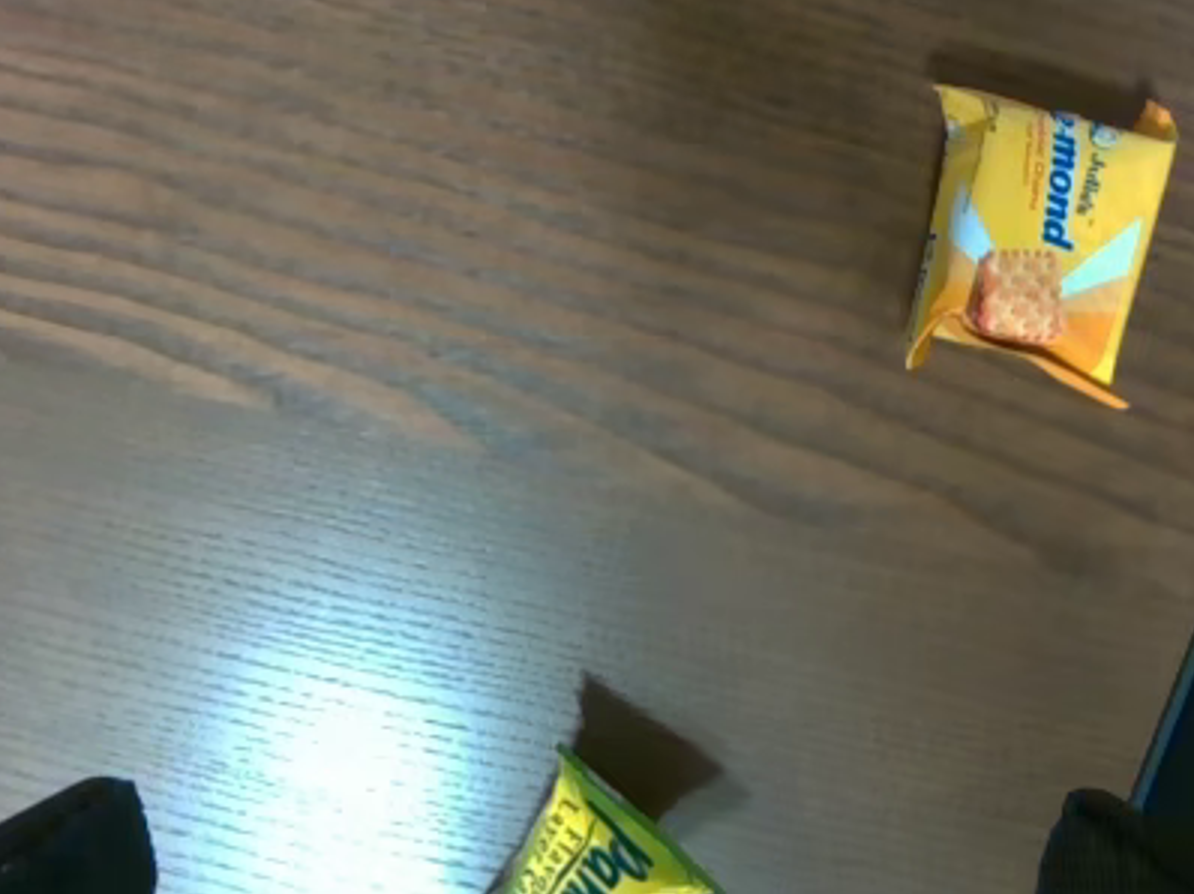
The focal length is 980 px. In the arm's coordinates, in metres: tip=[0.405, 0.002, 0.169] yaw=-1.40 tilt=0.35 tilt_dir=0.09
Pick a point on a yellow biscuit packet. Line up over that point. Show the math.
Yellow biscuit packet: at (1051, 181)
Spot straight below the gripper: (566, 548)
Gap right in the picture ≈ 0.116 m
Gap up in the picture ≈ 0.095 m
Picture right, in the arm's axes = (cos(yaw), sin(yaw)) = (cos(-1.40), sin(-1.40)) = (0.170, -0.985)
Picture up, in the arm's axes = (-sin(yaw), cos(yaw)) = (0.985, 0.170)
Move = gap right · picture right + gap up · picture up = 0.116 · (0.170, -0.985) + 0.095 · (0.985, 0.170) = (0.113, -0.098) m
Goal = tip + move = (0.405, 0.002) + (0.113, -0.098) = (0.518, -0.096) m
Distance to move = √(0.113² + (-0.098)²) = 0.150 m
Lined up before the move (within 0.02 m)? 0.150 ≥ 0.02, so no
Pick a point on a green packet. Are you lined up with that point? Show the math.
Green packet: at (598, 880)
Spot straight below the gripper: (566, 548)
Gap right in the picture ≈ 0.008 m
Gap up in the picture ≈ -0.081 m
Picture right, in the arm's axes = (cos(yaw), sin(yaw)) = (cos(-1.40), sin(-1.40)) = (0.170, -0.985)
Picture up, in the arm's axes = (-sin(yaw), cos(yaw)) = (0.985, 0.170)
Move = gap right · picture right + gap up · picture up = 0.008 · (0.170, -0.985) + (-0.081) · (0.985, 0.170) = (-0.078, -0.022) m
Goal = tip + move = (0.405, 0.002) + (-0.078, -0.022) = (0.327, -0.020) m
Distance to move = √((-0.078)² + (-0.022)²) = 0.081 m
Lined up (within 0.02 m)? 0.081 ≥ 0.02, so no
